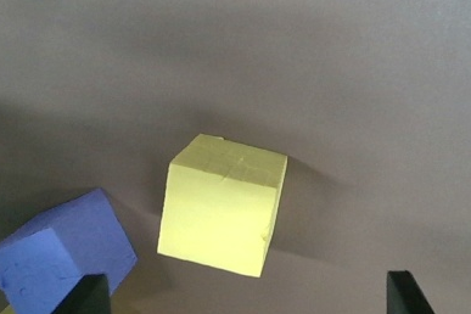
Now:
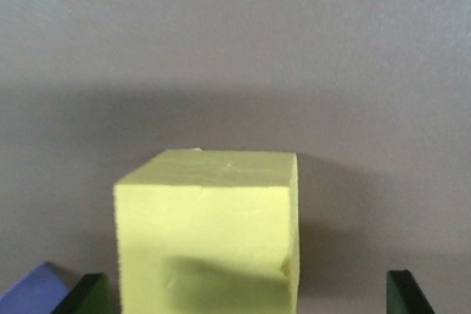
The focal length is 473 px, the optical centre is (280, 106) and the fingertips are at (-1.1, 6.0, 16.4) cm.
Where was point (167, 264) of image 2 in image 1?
[191, 218]
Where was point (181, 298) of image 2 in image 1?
[195, 239]
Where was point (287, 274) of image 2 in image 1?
[264, 239]
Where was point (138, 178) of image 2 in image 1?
[183, 160]
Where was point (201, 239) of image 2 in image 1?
[216, 207]
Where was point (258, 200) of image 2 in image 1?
[256, 192]
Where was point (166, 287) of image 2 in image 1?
[187, 231]
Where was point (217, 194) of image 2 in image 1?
[231, 182]
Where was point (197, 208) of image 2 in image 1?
[217, 189]
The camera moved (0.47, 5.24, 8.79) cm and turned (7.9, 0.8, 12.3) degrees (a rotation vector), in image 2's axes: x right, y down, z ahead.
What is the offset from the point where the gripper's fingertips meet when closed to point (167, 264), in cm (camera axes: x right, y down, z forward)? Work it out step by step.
Match in image 1: (191, 218)
Lens distortion: small
Corrected for the turn = (191, 218) rotated by (-7.9, -0.8, -12.3) degrees = (214, 308)
Shift in x = 214 − 167 = 47 px
Pixels from centre = 214 − 280 = -66 px
Depth = (focal length × move right − pixels from centre × move ahead) / shift = (473 × 0.47 − (-66) × 8.79) / 47 = (222.31 − (-580.14)) / 47 = 802.45 / 47 = 17.1 cm
Right of the camera = (x − centre x) × depth / focal length = (167 − 280) × 17.1 / 473 = -4.1 cm
Down from the camera = (y − centre y) × depth / focal length = (264 − 106) × 17.1 / 473 = 5.7 cm
Offset = (right, down, depth) − fingertips = (-4.1, 5.7, 17.1) − (-1.1, 6.0, 16.4) = (-3.0, -0.3, 0.7) cm
Would the fingertips close on that exact spot? maybe
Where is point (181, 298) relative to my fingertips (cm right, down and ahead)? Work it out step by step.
Match in image 1: (195, 239)
Lens distortion: small
Corrected for the turn = (195, 239) rotated by (-7.9, -0.8, -12.3) degrees = (223, 330)
Shift in x = 223 − 181 = 42 px
Pixels from centre = 223 − 280 = -57 px
Depth = (focal length × move right − pixels from centre × move ahead) / shift = (473 × 0.47 − (-57) × 8.79) / 42 = (222.31 − (-501.03)) / 42 = 723.34 / 42 = 17.2 cm
Right of the camera = (x − centre x) × depth / focal length = (181 − 280) × 17.2 / 473 = -3.6 cm
Down from the camera = (y − centre y) × depth / focal length = (298 − 106) × 17.2 / 473 = 7.0 cm
Offset = (right, down, depth) − fingertips = (-3.6, 7.0, 17.2) − (-1.1, 6.0, 16.4) = (-2.5, 1.0, 0.8) cm
Would the fingertips close on that exact spot? maybe
